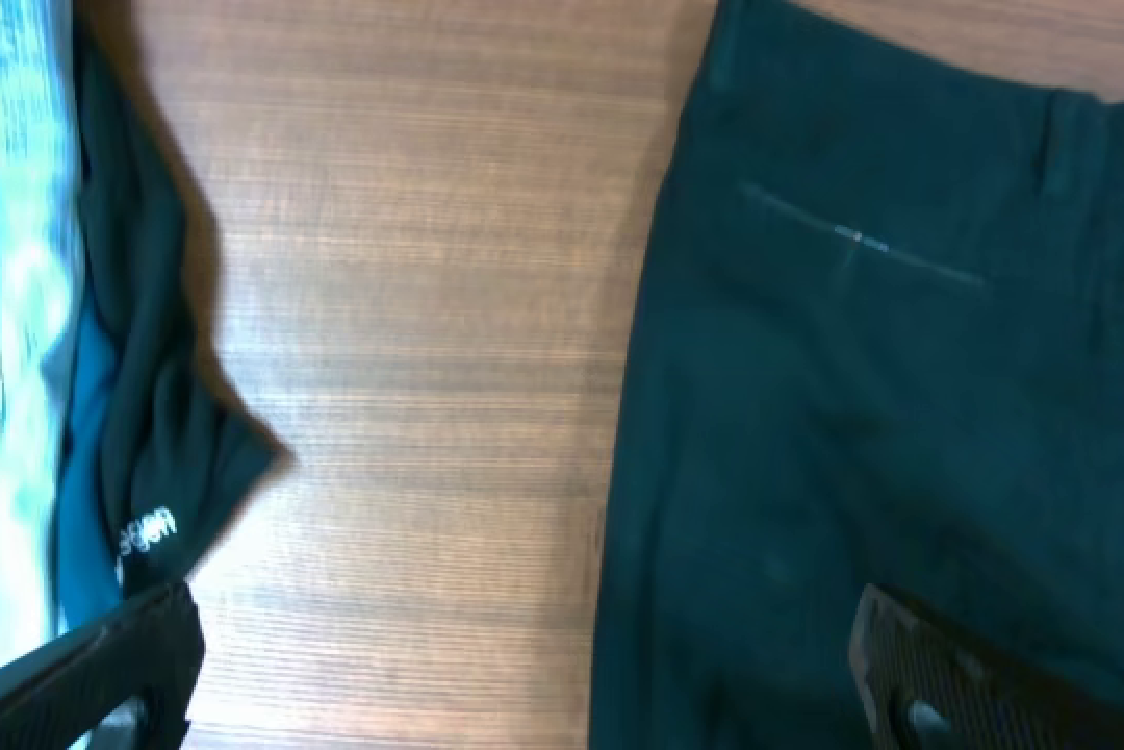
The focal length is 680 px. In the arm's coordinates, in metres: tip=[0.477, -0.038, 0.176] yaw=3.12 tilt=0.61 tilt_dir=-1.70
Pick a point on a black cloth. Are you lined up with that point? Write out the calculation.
Black cloth: at (908, 417)
Where the gripper would land if it went straight down: (494, 527)
Gap right in the picture ≈ 0.181 m
Gap up in the picture ≈ 0.048 m
Picture right, in the arm's axes = (cos(yaw), sin(yaw)) = (cos(3.12), sin(3.12)) = (-1.000, 0.022)
Picture up, in the arm's axes = (-sin(yaw), cos(yaw)) = (-0.022, -1.000)
Move = gap right · picture right + gap up · picture up = 0.181 · (-1.000, 0.022) + 0.048 · (-0.022, -1.000) = (-0.182, -0.044) m
New position = tip + move = (0.477, -0.038) + (-0.182, -0.044) = (0.295, -0.082) m
Distance to move = √((-0.182)² + (-0.044)²) = 0.187 m
Lined up (within 0.02 m)? 0.187 ≥ 0.02, so no
